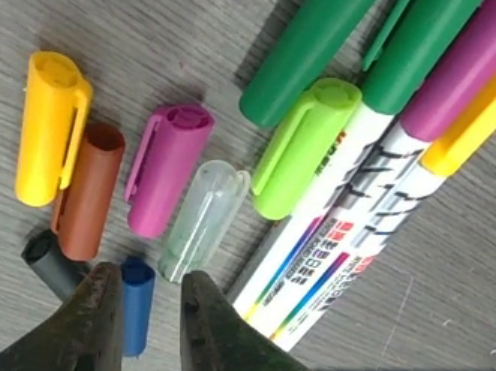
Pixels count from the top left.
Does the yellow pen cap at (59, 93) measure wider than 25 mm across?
no
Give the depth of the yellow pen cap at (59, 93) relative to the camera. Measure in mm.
141 mm
